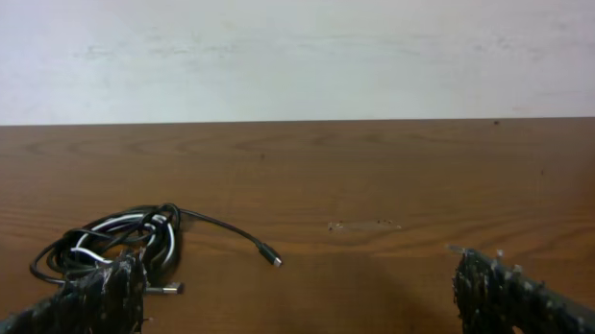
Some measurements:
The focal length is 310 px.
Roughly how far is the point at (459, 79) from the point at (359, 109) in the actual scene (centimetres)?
17.7 centimetres
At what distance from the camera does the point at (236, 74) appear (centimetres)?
56.1 centimetres
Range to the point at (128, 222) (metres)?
0.341 metres
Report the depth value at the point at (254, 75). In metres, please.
0.560 metres
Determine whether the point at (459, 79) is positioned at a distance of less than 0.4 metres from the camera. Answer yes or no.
no
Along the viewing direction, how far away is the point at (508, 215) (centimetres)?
35.5 centimetres
